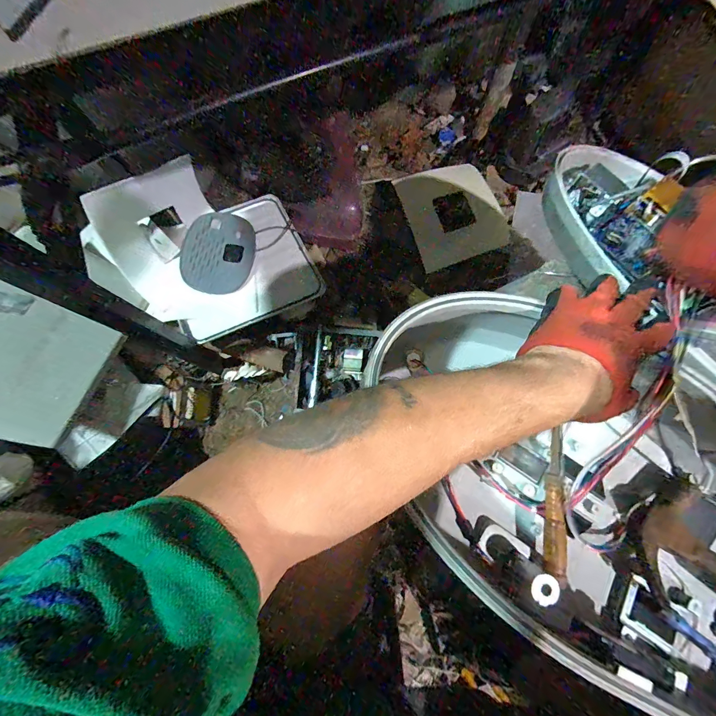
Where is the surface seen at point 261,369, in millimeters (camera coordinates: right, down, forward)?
(-209, 24, 744)

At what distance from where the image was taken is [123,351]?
2.172 feet

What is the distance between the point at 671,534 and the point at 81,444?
909 millimetres

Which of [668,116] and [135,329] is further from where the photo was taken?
[668,116]

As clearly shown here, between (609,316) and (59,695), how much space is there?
1.307ft

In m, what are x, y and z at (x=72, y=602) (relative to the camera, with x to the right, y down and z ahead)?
(-0.101, 0.087, 0.121)

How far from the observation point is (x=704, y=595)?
39.6cm

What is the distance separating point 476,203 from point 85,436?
3.294 feet

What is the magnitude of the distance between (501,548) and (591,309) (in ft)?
0.916

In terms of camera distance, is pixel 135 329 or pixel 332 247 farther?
pixel 332 247

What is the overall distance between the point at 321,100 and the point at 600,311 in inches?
31.80

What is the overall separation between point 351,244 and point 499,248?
14.92 inches

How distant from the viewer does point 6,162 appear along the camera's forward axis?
29.3 cm

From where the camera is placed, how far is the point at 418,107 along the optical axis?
3.002 ft

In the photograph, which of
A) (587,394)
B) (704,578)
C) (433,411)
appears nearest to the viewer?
(433,411)

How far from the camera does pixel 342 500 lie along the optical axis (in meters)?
0.191

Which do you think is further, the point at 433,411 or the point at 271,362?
the point at 271,362

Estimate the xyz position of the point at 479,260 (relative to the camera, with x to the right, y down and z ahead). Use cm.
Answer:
(31.7, -25.4, 89.3)

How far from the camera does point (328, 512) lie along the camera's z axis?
0.188 metres

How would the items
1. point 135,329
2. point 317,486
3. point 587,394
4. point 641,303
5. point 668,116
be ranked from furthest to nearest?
point 668,116 → point 135,329 → point 641,303 → point 587,394 → point 317,486

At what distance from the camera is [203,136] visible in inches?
28.21

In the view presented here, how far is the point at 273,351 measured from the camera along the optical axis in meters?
0.709

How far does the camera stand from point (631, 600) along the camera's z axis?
1.264ft
